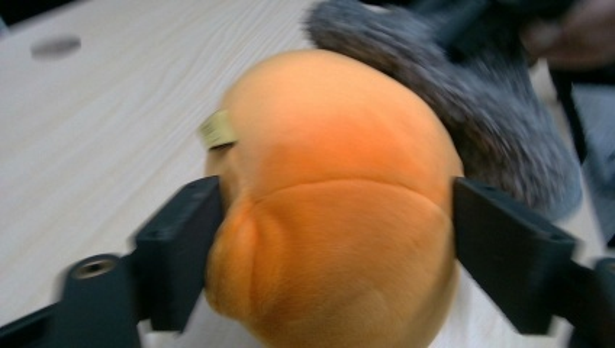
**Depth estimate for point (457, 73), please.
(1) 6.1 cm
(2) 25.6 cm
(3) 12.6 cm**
(3) 12.6 cm

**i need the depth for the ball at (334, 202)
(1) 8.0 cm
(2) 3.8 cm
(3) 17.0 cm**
(1) 8.0 cm

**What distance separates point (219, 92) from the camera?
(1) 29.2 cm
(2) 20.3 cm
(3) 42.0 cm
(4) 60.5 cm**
(1) 29.2 cm

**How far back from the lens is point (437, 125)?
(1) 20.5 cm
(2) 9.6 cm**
(2) 9.6 cm

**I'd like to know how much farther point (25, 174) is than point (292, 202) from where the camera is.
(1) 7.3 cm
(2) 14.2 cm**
(2) 14.2 cm

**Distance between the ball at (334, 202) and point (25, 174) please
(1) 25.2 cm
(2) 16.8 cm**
(1) 25.2 cm

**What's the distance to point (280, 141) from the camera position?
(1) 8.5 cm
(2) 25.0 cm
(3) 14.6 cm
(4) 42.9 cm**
(1) 8.5 cm

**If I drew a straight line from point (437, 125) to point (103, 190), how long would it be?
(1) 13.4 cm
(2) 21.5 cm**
(2) 21.5 cm

